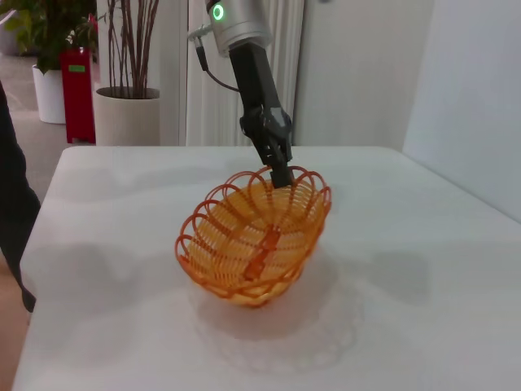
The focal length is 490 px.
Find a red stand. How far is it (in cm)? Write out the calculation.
Pixel: (75, 61)
Opposite edges: (74, 50), (80, 138)
Apparent span = √((80 − 74)² + (138 − 50)²) = 88 px
Actual span ≈ 52.4 cm
Distance from the camera = focal length × actual span ÷ apparent span = 490 × 52.4 ÷ 88 = 291.8 cm
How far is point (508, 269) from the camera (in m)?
0.534
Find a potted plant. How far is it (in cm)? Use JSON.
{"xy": [125, 105], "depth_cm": 220.3}
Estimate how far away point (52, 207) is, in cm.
59.9
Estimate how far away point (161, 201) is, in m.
0.638
